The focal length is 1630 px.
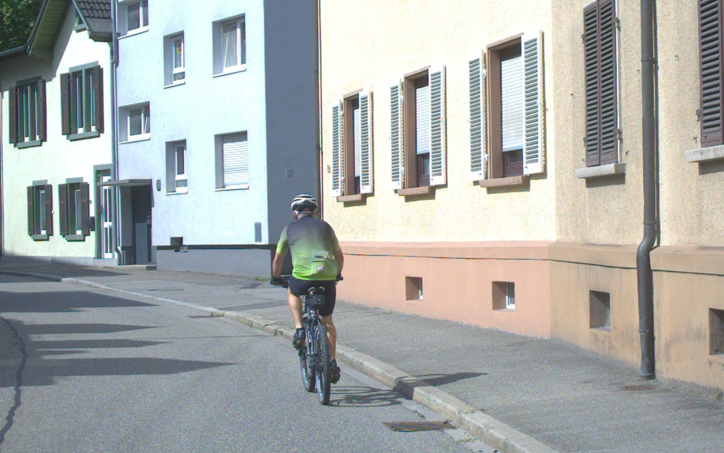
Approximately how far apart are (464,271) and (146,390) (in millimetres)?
6714

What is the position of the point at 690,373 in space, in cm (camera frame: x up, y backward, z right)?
(-113, -1262, 256)

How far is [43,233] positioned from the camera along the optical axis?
52.3m

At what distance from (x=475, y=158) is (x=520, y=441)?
9725 mm

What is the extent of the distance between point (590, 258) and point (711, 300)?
3782mm

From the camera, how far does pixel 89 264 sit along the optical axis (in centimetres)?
4633

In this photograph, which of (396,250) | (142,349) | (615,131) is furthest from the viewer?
(396,250)

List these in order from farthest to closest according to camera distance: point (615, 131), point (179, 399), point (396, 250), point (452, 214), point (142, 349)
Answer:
point (396, 250), point (452, 214), point (142, 349), point (615, 131), point (179, 399)

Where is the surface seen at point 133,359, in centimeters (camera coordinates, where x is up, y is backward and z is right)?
(-145, -1791, -251)

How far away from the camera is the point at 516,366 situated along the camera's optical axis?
15.3 metres

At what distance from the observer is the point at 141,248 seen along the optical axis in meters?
45.9

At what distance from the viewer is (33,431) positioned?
11.8 meters

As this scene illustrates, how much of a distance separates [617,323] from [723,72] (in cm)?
405

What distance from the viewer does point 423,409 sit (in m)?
13.3

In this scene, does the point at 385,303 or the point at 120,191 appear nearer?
the point at 385,303

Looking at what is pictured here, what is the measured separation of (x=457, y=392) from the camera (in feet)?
44.7

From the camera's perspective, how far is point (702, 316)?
1236 cm

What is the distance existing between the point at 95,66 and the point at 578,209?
3363 centimetres

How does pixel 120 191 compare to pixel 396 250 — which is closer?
pixel 396 250

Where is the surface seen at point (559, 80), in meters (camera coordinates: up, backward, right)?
(1.54, -17.30, 2.10)

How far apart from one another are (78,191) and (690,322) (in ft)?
127

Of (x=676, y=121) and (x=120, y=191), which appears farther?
(x=120, y=191)

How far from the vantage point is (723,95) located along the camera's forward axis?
1191cm
